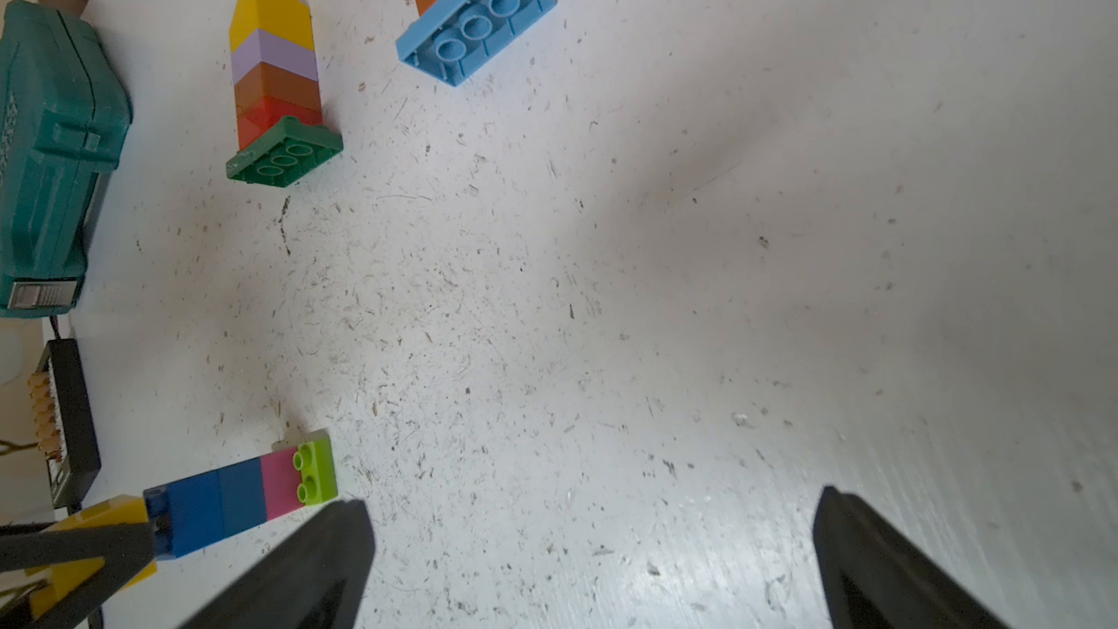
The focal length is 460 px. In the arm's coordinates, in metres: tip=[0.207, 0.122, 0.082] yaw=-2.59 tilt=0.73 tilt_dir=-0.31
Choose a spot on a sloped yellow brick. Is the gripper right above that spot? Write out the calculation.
Sloped yellow brick: at (100, 517)
Spot straight below the gripper: (699, 435)
Gap right in the picture ~ -0.235 m
Gap up in the picture ~ -0.047 m
Picture right, in the arm's axes = (cos(yaw), sin(yaw)) = (cos(-2.59), sin(-2.59)) = (-0.852, -0.524)
Picture up, in the arm's axes = (-sin(yaw), cos(yaw)) = (0.524, -0.852)
Move = gap right * picture right + gap up * picture up = -0.235 * (-0.852, -0.524) + (-0.047) * (0.524, -0.852) = (0.176, 0.163) m
Goal = tip + move = (0.207, 0.122) + (0.176, 0.163) = (0.383, 0.285) m
Length of the move = sqrt(0.176**2 + 0.163**2) = 0.240 m
Lined up (within 0.02 m)? 0.240 >= 0.02, so no
